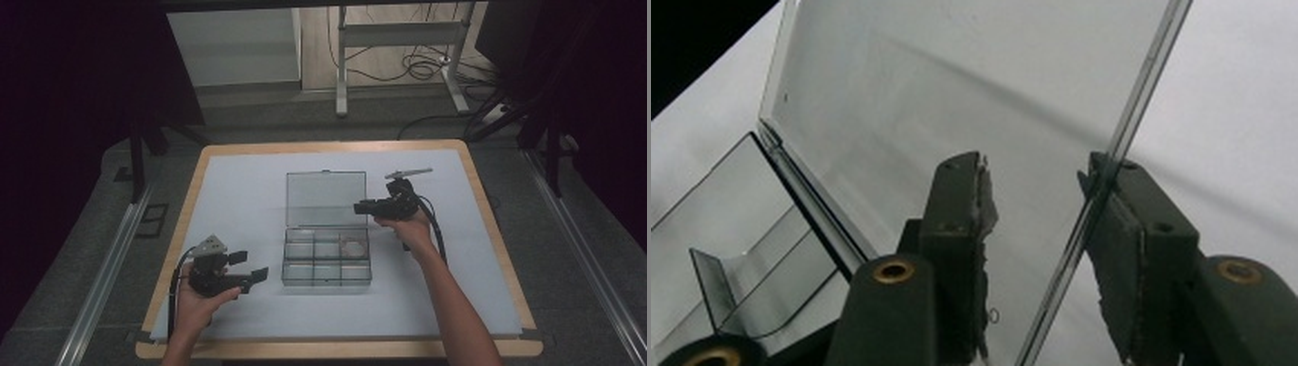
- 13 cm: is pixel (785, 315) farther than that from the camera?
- Yes.
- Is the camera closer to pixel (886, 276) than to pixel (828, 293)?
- Yes.
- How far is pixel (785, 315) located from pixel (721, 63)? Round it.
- 30 cm.
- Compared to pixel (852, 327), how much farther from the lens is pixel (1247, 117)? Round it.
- 10 cm.
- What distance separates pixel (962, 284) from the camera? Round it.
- 8 cm.
